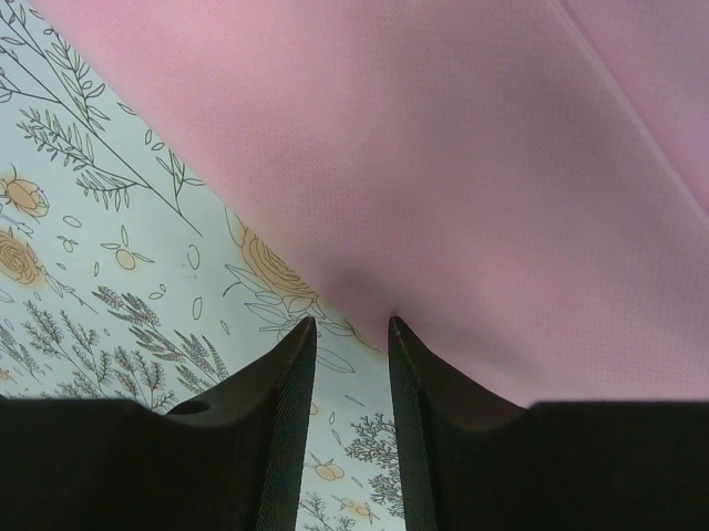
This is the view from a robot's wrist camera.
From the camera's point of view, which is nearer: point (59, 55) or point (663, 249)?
point (663, 249)
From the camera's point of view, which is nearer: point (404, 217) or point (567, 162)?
point (567, 162)
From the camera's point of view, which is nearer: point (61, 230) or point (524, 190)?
point (524, 190)
